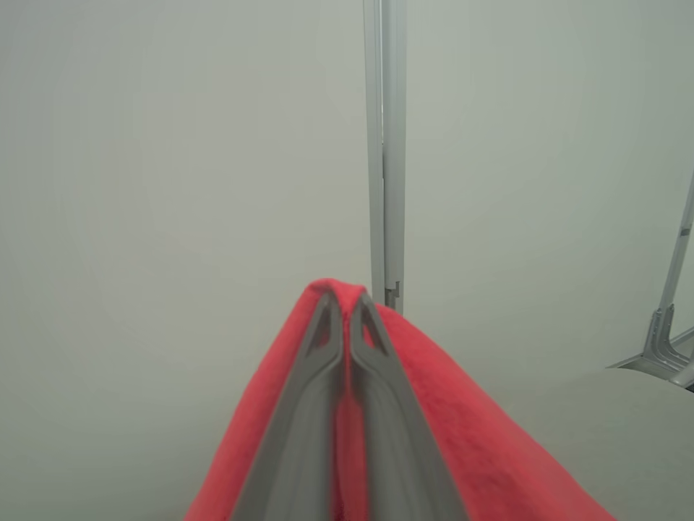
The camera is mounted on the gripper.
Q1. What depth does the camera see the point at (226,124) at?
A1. Around 0.494 meters

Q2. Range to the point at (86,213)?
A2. Around 0.444 meters

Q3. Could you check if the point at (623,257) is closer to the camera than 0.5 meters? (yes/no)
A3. No

